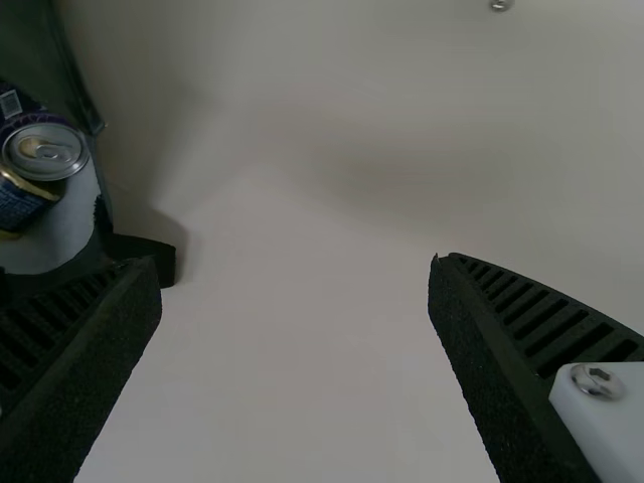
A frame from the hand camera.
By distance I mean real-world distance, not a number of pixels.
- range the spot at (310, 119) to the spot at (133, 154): 14.8 cm
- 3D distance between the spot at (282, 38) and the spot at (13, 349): 28.8 cm
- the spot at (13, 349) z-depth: 7.4 cm
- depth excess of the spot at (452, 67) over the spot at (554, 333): 18.1 cm
